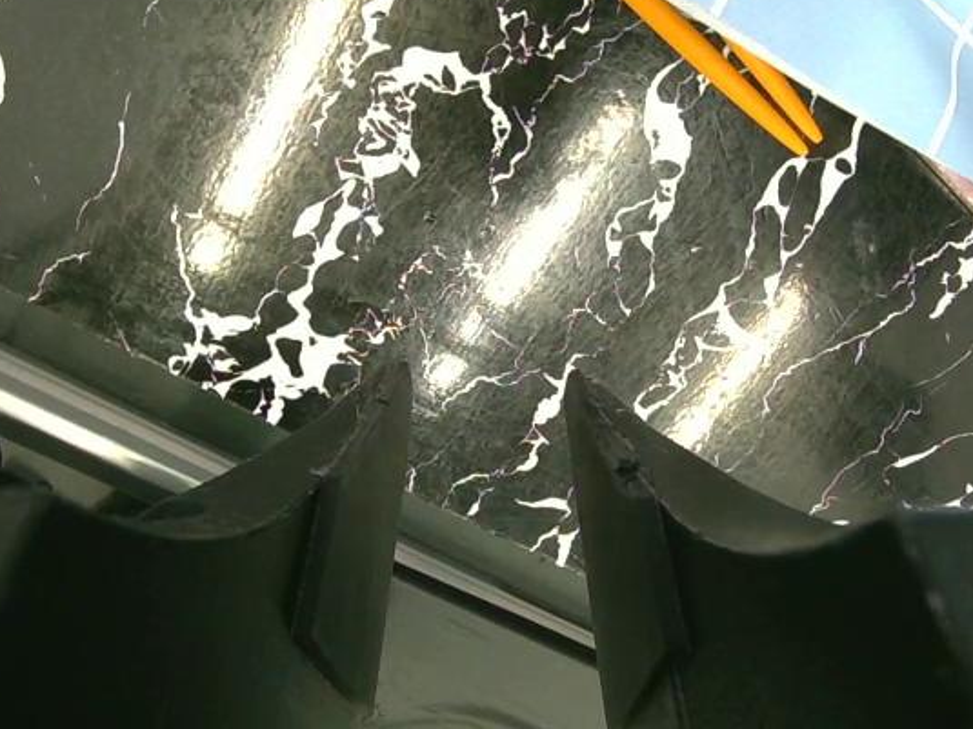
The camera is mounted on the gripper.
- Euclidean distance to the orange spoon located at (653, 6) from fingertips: 13.8 cm
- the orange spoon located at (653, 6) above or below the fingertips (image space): above
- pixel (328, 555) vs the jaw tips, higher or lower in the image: lower
